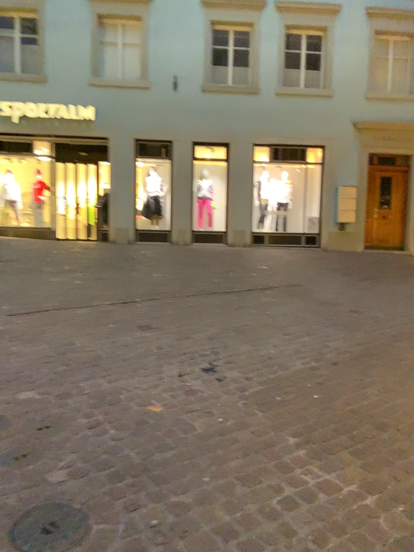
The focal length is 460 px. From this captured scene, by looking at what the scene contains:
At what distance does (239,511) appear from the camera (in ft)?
6.07

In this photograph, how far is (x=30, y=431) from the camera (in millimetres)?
2365

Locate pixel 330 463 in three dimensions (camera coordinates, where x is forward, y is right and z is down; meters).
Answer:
(2.21, 0.60, 0.94)

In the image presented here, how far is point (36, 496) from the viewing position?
1.87 metres

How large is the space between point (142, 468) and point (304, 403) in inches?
46.9

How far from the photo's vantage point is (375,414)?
2.74 m

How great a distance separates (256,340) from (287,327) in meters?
0.57

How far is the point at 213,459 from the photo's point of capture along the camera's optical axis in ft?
7.26

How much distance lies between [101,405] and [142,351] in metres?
1.02

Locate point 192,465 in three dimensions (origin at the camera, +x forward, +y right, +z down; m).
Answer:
(2.14, -0.07, 0.92)

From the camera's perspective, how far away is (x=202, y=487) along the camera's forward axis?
1.98 m

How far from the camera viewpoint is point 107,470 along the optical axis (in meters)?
2.07

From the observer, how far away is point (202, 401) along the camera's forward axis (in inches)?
112

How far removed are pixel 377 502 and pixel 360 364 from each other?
5.61ft

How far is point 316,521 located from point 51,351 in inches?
94.4

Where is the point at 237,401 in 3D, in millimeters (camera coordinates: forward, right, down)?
(2873, 195, 824)

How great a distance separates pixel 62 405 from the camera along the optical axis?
266cm
